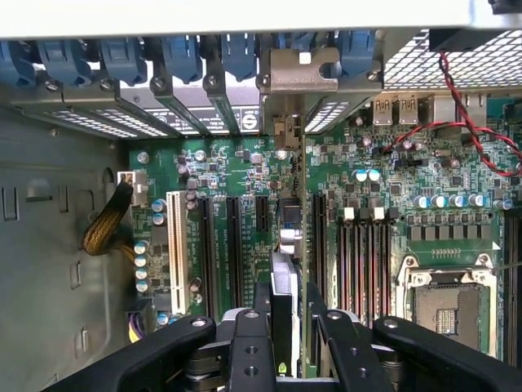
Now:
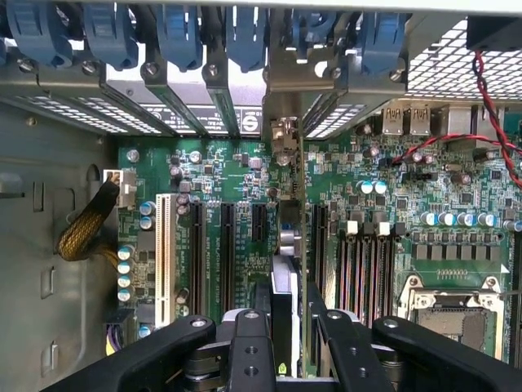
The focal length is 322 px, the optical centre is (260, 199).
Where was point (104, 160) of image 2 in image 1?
[117, 163]
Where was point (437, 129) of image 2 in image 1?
[425, 118]
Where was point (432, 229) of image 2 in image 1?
[425, 212]
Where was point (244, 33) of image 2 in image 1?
[237, 47]
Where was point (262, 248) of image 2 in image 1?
[266, 237]
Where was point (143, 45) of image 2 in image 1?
[151, 62]
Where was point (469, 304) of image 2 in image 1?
[463, 280]
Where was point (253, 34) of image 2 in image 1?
[245, 47]
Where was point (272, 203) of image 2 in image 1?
[274, 195]
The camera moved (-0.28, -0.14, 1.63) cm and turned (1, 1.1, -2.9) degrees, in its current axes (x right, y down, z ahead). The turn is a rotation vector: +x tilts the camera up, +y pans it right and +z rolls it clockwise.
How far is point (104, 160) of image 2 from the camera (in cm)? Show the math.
Match in image 1: (117, 163)
Lens distortion: small
With the camera's turn undone = (117, 163) rotated by (-1, -1.1, 2.9) degrees = (112, 161)
Disparity in x = 112 - 104 = 8 px, too small to triangulate
Estimated depth ≈ 21.2 cm
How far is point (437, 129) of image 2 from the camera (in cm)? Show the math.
Match in image 1: (425, 118)
Lens distortion: small
With the camera's turn undone = (425, 118) rotated by (-1, -1.1, 2.9) degrees = (420, 133)
Disparity in x = 420 - 437 = -17 px
Pixels from centre = 420 - 260 = 160 px
Depth = (focal length * move right - pixels from centre * move ahead) / disparity = (322 * (-0.28) - 160 * 1.63) / (-17) = (-90.16 - 260.8) / (-17) = -350.96 / (-17) = 20.6 cm
